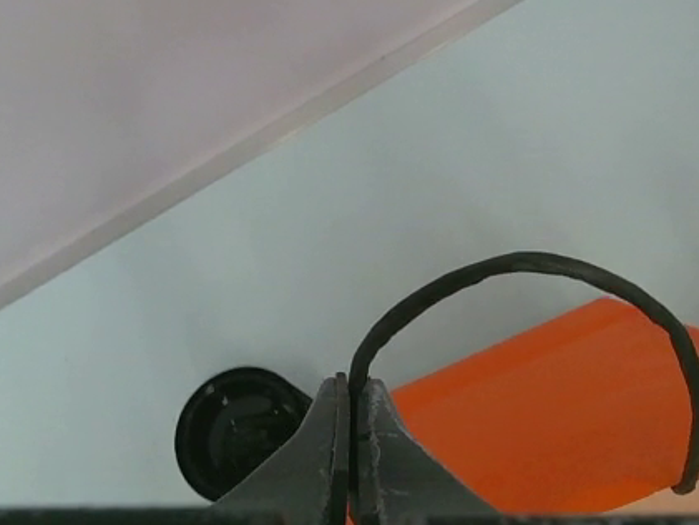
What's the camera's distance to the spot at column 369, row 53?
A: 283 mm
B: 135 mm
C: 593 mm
C: 593 mm
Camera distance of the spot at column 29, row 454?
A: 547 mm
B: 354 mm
A: 547 mm
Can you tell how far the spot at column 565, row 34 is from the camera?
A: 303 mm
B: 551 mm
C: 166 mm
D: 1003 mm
B: 551 mm
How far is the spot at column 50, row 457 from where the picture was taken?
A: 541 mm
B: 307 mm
A: 541 mm
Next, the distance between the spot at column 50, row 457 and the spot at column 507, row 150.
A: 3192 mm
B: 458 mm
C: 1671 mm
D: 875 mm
B: 458 mm
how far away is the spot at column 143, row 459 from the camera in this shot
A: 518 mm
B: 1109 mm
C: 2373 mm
A: 518 mm
